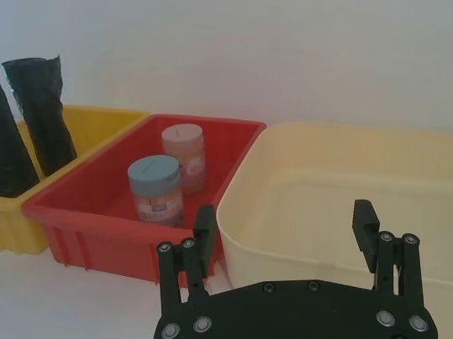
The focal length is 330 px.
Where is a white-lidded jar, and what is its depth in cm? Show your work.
Pixel: (183, 138)
Endpoints: (181, 124), (189, 192)
Apparent size = sqrt((189 - 181)^2 + (192 - 124)^2) = 68 px
Real size ≈ 8.6 cm
Distance = focal length * real size / apparent size = 330 * 8.6 / 68 = 41.7 cm
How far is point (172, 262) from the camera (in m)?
0.137
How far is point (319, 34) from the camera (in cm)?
46.0
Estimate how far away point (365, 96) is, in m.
0.484
